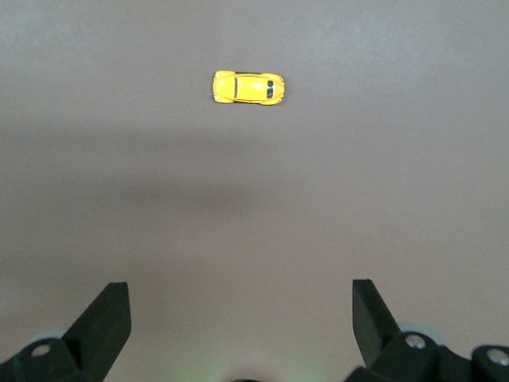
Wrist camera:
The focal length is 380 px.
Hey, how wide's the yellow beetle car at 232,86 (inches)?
About 1.6 inches.
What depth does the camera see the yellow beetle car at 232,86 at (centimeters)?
About 53.6 centimeters.
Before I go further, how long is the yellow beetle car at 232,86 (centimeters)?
About 10.1 centimeters.
